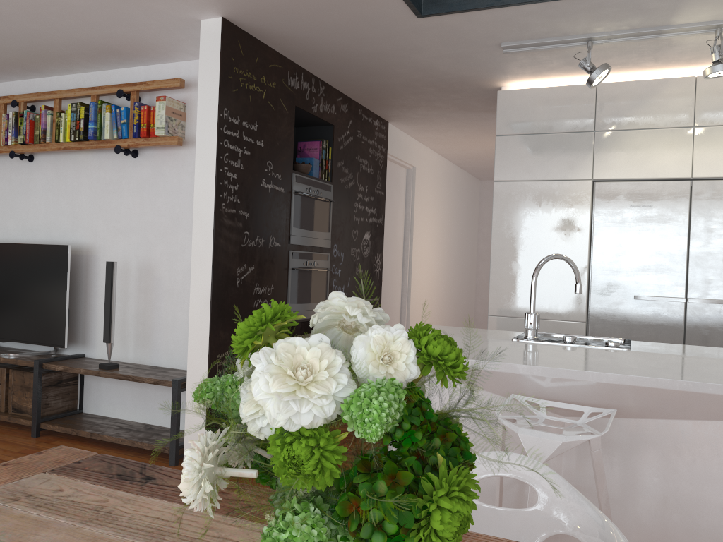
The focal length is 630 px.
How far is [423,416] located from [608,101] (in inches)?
152

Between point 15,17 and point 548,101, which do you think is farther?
point 548,101

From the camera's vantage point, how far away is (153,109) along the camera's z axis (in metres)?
4.01

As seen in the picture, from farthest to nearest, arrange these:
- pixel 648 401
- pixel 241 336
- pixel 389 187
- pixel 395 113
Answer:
pixel 389 187
pixel 395 113
pixel 648 401
pixel 241 336

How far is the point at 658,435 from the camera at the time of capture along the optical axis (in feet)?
7.19

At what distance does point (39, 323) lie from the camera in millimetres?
4350

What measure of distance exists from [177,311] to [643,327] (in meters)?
2.97

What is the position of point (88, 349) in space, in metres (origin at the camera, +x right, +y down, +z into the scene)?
(-1.93, 0.56, 4.42)

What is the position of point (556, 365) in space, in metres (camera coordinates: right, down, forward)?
(0.71, 0.35, 2.28)

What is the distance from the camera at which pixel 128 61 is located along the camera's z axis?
13.7 ft

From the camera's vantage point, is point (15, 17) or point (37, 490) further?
point (15, 17)

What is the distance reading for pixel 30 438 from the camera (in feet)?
13.4

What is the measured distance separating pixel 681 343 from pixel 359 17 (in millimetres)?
2693

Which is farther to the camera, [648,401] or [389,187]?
[389,187]

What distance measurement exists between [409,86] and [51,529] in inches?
155

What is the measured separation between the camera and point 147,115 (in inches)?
158

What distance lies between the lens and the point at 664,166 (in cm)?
385

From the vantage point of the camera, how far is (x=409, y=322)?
6369 millimetres

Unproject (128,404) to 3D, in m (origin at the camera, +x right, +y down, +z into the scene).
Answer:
(-1.59, 0.91, 4.27)

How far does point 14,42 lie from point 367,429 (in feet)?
14.0

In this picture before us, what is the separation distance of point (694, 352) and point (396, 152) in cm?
366

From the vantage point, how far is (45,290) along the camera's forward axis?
4.33m

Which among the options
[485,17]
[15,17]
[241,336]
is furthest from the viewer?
[15,17]
